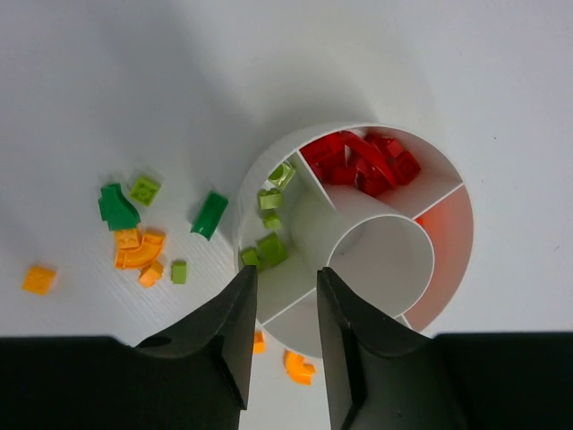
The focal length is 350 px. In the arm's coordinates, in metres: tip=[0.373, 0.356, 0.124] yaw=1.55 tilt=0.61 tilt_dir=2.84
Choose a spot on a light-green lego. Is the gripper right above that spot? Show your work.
Light-green lego: at (269, 199)
Going straight down, the gripper lands at: (257, 208)
Gap right in the picture ~ 0.008 m
Gap up in the picture ~ 0.007 m
Picture right, in the arm's axes = (cos(yaw), sin(yaw)) = (cos(1.55), sin(1.55)) = (0.021, 1.000)
Picture up, in the arm's axes = (-sin(yaw), cos(yaw)) = (-1.000, 0.021)
Move = gap right * picture right + gap up * picture up = 0.008 * (0.021, 1.000) + 0.007 * (-1.000, 0.021) = (-0.007, 0.008) m
Target = tip + move = (0.373, 0.356) + (-0.007, 0.008) = (0.366, 0.364) m
Distance to move = sqrt((-0.007)**2 + 0.008**2) = 0.011 m
Lined up (within 0.02 m)? 0.011 < 0.02, so yes
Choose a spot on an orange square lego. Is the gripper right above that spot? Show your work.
Orange square lego: at (38, 279)
Going straight down, the gripper lands at: (257, 208)
Gap right in the picture ~ -0.161 m
Gap up in the picture ~ -0.051 m
Picture right, in the arm's axes = (cos(yaw), sin(yaw)) = (cos(1.55), sin(1.55)) = (0.021, 1.000)
Picture up, in the arm's axes = (-sin(yaw), cos(yaw)) = (-1.000, 0.021)
Move = gap right * picture right + gap up * picture up = -0.161 * (0.021, 1.000) + (-0.051) * (-1.000, 0.021) = (0.048, -0.162) m
Target = tip + move = (0.373, 0.356) + (0.048, -0.162) = (0.421, 0.194) m
Distance to move = sqrt(0.048**2 + (-0.162)**2) = 0.169 m
Lined up (within 0.02 m)? 0.169 >= 0.02, so no
